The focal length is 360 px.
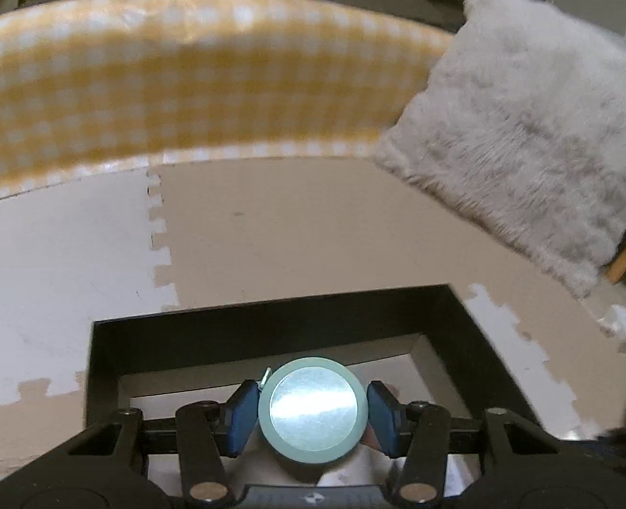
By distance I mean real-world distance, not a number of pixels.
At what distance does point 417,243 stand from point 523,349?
0.15m

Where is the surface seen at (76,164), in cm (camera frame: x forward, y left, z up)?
(35.9, 28.9, 12.3)

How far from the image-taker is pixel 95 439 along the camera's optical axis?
71 millimetres

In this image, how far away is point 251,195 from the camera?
377 millimetres

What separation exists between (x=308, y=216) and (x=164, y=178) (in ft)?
0.58

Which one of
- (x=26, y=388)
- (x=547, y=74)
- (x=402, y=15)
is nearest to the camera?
(x=26, y=388)

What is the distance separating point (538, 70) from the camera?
0.33 metres

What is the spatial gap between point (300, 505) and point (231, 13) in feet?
1.34

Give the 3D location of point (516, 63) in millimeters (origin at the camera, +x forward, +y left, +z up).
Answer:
(343, -248, 249)

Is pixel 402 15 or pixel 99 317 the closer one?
pixel 99 317

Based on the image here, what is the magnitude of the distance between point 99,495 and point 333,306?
0.482 ft

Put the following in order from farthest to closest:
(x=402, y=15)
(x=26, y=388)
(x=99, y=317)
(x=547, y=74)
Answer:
1. (x=402, y=15)
2. (x=547, y=74)
3. (x=99, y=317)
4. (x=26, y=388)

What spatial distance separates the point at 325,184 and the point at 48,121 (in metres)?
0.34

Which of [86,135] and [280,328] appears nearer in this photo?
[280,328]

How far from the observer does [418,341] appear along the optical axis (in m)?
0.23

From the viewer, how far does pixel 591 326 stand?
1.041ft

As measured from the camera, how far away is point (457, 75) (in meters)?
0.41

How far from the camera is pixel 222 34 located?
1.032ft

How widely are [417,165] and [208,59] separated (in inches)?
11.65

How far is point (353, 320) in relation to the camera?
195 millimetres

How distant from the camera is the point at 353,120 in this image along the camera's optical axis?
48.1cm

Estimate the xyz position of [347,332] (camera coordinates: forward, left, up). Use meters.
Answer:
(0.199, -0.020, -0.044)

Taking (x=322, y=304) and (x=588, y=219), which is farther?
(x=588, y=219)
